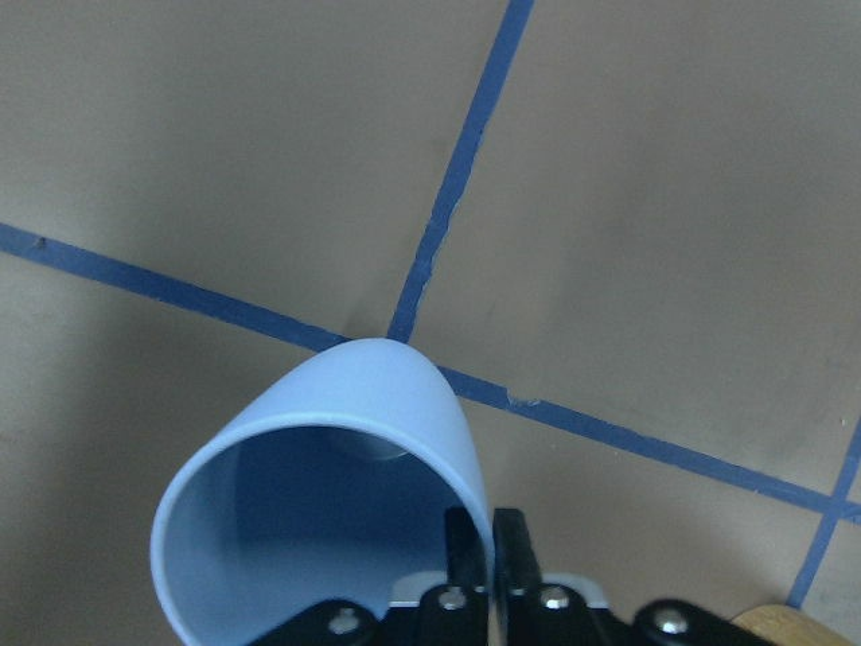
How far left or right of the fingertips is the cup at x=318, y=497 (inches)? left: 2.0 in
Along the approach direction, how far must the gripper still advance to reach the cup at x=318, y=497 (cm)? roughly 4.7 cm
